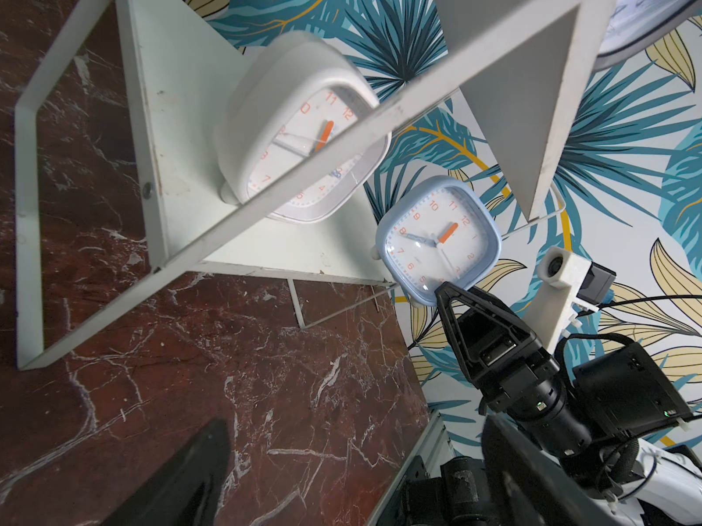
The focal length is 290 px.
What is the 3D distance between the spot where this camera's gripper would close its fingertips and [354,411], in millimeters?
416

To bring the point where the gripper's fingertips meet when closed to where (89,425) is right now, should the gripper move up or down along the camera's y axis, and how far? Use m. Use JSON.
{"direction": "down", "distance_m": 0.057}

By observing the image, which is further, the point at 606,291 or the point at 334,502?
the point at 334,502

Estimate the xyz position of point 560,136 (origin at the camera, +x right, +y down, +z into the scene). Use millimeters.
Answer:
(107, -60, 148)

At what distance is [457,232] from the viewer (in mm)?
254

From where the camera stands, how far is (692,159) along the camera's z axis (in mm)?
568

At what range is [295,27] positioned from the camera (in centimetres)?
55.0

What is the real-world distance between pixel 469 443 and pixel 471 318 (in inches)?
25.11

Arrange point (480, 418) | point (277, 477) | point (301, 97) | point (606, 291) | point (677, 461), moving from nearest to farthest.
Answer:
point (301, 97) < point (606, 291) < point (277, 477) < point (677, 461) < point (480, 418)

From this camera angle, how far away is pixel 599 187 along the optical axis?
2.094ft

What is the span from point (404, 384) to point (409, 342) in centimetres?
17.0

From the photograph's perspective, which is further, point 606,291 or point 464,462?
point 464,462

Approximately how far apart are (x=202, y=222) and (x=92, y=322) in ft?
0.25

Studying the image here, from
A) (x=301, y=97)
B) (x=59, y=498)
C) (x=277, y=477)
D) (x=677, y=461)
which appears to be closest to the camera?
(x=301, y=97)

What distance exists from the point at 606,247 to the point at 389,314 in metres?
0.50

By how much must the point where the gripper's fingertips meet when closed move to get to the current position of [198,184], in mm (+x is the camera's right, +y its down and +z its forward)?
(-83, -89, 63)

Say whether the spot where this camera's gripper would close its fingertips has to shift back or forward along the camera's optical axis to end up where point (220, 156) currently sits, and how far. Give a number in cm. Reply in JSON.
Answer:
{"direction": "forward", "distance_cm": 6.2}

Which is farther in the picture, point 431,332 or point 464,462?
point 431,332

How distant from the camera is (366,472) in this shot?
440mm

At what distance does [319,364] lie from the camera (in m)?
0.45

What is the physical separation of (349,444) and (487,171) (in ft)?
2.20

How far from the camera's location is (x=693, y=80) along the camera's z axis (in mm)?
577

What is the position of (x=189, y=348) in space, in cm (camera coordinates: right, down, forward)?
(-15.7, 7.9, 29.1)

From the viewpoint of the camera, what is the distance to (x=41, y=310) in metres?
0.21

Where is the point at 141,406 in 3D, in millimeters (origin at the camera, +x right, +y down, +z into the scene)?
(-169, 108, 240)

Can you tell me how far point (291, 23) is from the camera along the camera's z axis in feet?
1.77

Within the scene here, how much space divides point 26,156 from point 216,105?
17.3 centimetres
